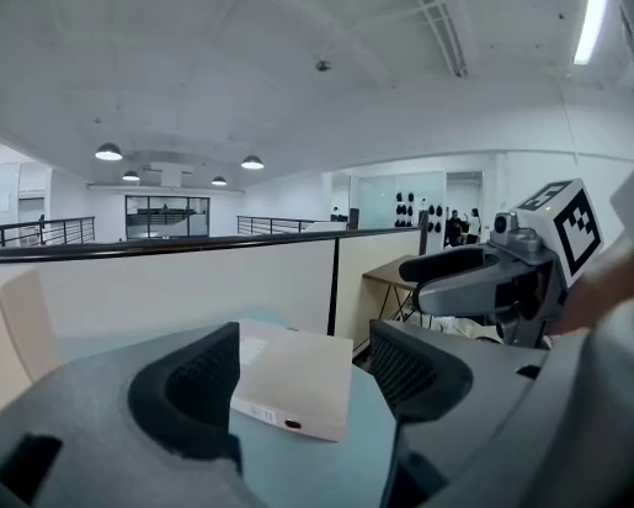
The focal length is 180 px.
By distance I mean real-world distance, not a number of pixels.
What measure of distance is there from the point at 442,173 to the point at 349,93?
9.237ft

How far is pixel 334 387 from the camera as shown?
12.51 inches

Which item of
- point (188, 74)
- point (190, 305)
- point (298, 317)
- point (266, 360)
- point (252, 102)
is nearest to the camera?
point (266, 360)

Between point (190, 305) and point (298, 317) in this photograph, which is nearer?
point (190, 305)

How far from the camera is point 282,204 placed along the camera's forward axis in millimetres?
5395

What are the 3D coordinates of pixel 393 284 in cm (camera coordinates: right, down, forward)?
(48.1, 19.6, 114.1)

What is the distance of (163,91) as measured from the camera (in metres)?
1.993

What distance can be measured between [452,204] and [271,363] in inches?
229.59

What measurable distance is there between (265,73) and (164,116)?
8.828ft

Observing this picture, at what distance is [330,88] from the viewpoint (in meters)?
2.666

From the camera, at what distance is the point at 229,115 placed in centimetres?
327.2

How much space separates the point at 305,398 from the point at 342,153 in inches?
154.46

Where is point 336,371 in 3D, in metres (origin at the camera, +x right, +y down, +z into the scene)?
(0.043, 0.246, 0.361)

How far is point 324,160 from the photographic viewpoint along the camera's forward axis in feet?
12.425

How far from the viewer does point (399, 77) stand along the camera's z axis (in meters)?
2.173

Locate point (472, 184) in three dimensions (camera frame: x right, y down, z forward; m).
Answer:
(4.148, -1.702, 3.937)

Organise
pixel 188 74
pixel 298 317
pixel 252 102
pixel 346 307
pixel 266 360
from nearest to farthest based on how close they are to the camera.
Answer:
pixel 266 360
pixel 298 317
pixel 346 307
pixel 188 74
pixel 252 102

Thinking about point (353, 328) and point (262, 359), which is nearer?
point (262, 359)

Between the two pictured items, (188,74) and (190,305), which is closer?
(190,305)

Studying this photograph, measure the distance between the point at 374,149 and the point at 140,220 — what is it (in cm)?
713.6

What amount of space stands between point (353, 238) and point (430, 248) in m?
4.042

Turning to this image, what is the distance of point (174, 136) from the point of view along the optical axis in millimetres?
3608

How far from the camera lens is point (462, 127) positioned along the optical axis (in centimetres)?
193.5
